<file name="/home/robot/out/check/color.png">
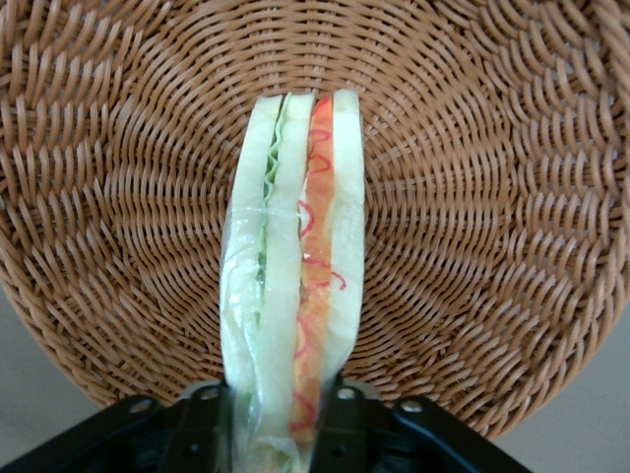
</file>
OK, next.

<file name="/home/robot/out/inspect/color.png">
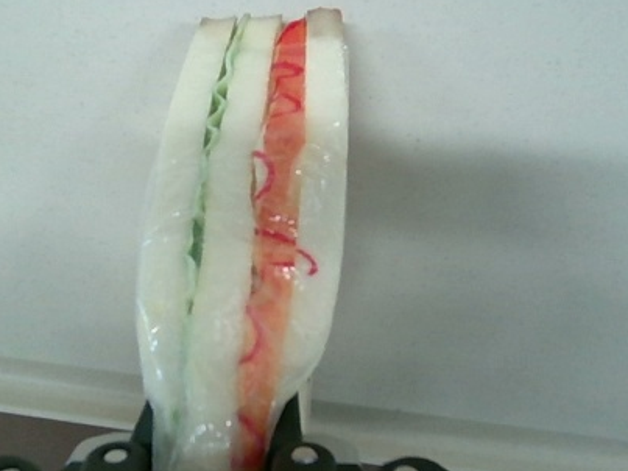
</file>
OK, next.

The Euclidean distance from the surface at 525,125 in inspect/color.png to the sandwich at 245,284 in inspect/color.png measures 12.0 cm.
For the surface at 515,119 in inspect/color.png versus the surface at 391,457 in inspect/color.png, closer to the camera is the surface at 515,119 in inspect/color.png.
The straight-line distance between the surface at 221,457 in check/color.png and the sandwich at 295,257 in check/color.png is 6.3 cm.
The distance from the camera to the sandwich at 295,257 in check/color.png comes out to 13.2 cm.
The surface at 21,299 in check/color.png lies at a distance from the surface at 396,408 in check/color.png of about 18.4 cm.
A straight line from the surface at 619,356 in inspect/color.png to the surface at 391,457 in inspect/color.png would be 9.3 cm long.
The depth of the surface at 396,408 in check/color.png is 11.1 cm.
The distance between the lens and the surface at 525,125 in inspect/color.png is 20.2 cm.
